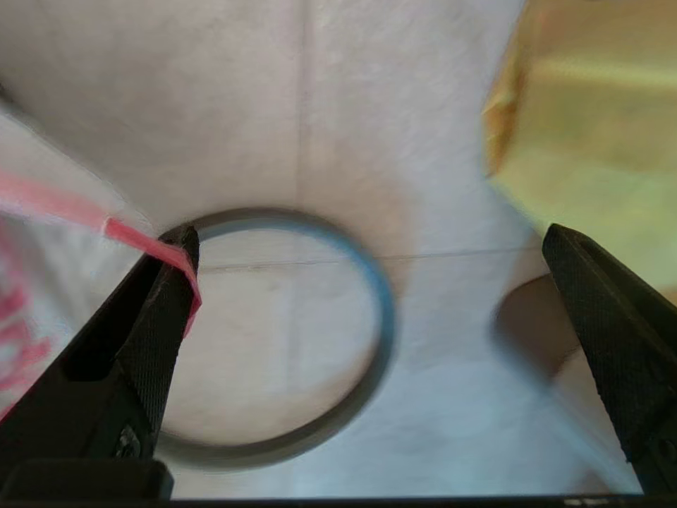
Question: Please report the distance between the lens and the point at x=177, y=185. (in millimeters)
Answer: 333 millimetres

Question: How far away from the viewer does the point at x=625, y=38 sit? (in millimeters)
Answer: 269 millimetres

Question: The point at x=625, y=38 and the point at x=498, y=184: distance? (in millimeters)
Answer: 138 millimetres

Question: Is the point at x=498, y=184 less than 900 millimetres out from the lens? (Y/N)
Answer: Y

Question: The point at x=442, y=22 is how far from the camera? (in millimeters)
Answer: 340 millimetres

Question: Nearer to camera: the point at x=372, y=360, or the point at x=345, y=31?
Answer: the point at x=345, y=31

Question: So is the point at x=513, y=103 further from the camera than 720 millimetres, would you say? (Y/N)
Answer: N

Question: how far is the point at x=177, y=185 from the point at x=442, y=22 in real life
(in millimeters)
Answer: 232 millimetres

